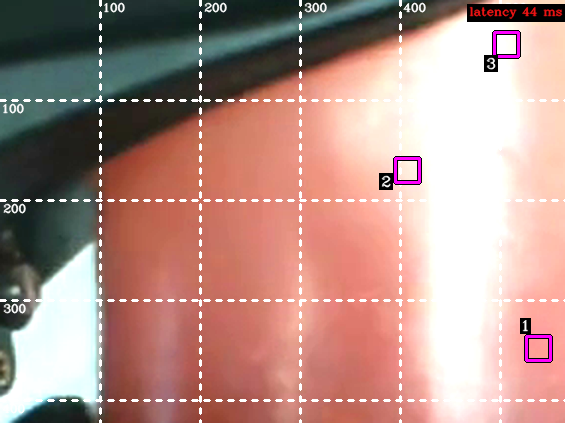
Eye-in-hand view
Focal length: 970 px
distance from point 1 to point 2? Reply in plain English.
A straight line from point 1 to point 2 would be 0.8 in long.

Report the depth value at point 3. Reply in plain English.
The estimated depth of point 3 from the camera is 3.3 in.

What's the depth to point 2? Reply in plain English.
The scene depth at point 2 is 3.2 in.

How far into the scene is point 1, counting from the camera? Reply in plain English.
From the look of it, point 1 is 3.2 in from the camera.

